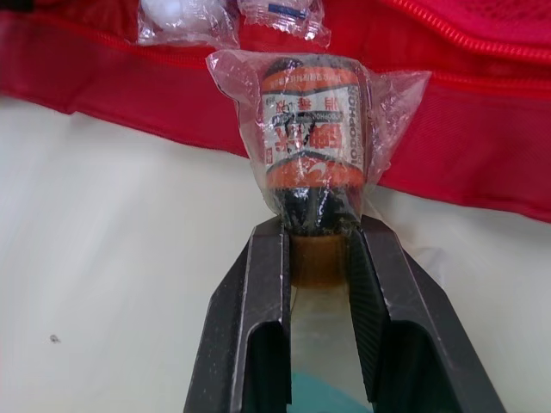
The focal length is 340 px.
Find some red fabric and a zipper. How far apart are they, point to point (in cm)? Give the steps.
Red fabric: pixel (475, 146), depth ≈ 9.5 cm
Zipper: pixel (530, 53), depth ≈ 8.8 cm
Difference in the image plane ≈ 2.6 cm
Depth difference = 9.5 − 8.8 = 0.7 cm
Total distance = √(difference in the image plane² + depth difference²) = √(2.6² + 0.7²) = 2.7 cm
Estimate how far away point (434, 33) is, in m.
0.099
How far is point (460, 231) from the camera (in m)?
0.099
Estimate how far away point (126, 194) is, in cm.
12.7
